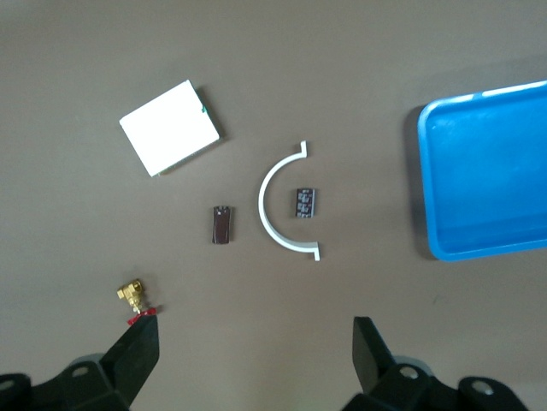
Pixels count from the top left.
the white curved clip at [302, 247] camera range: 56.3 centimeters.
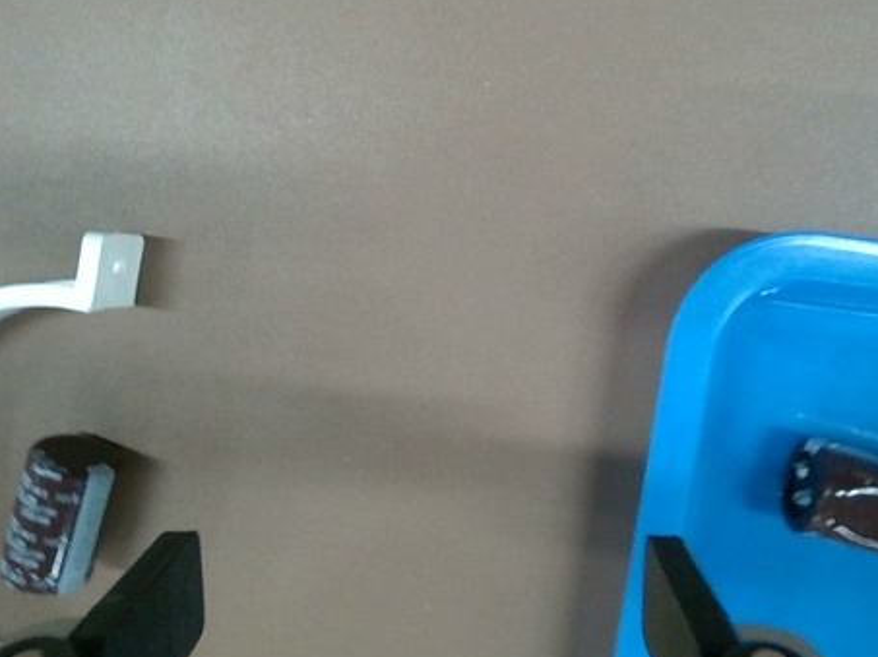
the dark brown cylindrical electrolytic capacitor at [853, 497] camera range: 21.8 centimeters.
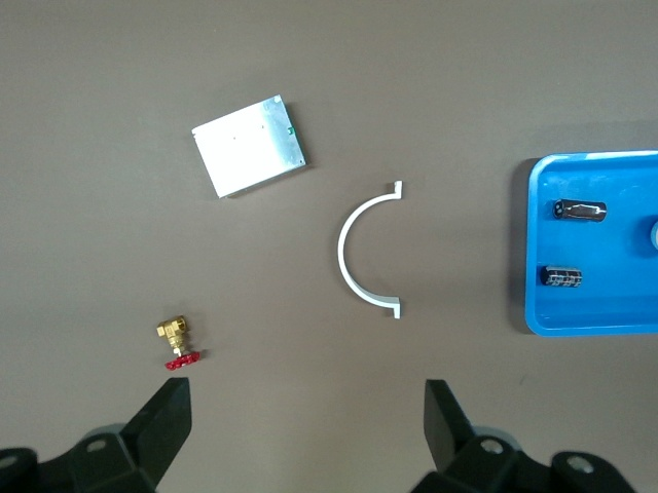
the white curved clip at [389, 302] camera range: 58.5 centimeters.
